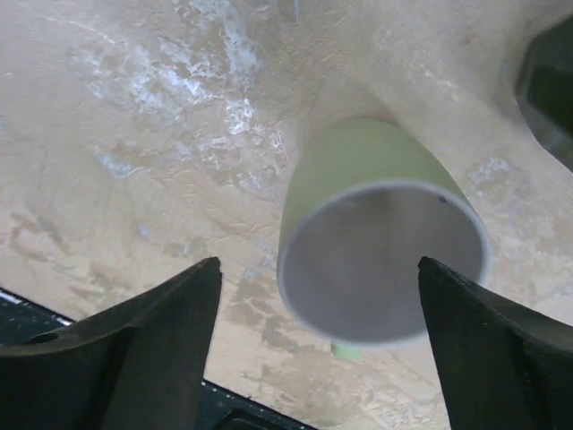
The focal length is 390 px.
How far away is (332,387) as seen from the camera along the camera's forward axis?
34.4 cm

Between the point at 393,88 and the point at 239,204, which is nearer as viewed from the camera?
the point at 393,88

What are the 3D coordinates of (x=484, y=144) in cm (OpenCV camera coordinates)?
(11.7, -4.2, 22.0)

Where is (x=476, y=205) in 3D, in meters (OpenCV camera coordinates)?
(0.123, -0.006, 0.241)

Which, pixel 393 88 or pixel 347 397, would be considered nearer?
pixel 393 88

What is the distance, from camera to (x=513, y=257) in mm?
261

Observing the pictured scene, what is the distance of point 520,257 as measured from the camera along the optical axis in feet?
0.855

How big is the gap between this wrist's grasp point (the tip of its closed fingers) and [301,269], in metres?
0.013

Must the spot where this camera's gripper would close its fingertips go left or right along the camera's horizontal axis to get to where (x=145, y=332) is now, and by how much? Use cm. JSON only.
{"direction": "left", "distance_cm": 4.3}

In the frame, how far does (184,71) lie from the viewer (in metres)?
0.210

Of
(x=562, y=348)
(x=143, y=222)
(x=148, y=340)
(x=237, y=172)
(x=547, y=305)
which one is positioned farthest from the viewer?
(x=547, y=305)

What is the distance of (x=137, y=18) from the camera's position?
0.649 ft

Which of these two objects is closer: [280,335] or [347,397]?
[280,335]

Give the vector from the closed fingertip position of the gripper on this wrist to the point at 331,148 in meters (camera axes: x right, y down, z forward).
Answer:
(0.009, -0.059, 0.029)

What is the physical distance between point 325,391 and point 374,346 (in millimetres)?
211

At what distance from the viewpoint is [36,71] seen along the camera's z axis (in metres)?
0.214

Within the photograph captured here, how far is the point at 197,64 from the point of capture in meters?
0.208

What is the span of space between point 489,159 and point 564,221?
0.077 meters

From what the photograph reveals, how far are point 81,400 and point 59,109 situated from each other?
0.202 meters

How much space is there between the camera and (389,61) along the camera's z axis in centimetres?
20.0

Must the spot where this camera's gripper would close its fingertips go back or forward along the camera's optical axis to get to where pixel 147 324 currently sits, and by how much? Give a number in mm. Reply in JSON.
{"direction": "back", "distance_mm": 58}

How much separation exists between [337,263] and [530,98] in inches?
4.73

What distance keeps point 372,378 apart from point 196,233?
0.203 m

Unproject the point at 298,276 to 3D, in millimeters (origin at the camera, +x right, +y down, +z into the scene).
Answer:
(5, 24, 155)

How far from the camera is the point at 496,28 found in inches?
7.41

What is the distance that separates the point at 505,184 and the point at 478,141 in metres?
0.037

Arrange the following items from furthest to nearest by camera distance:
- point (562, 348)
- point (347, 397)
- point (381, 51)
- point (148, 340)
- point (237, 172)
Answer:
point (347, 397) > point (237, 172) > point (381, 51) > point (148, 340) > point (562, 348)
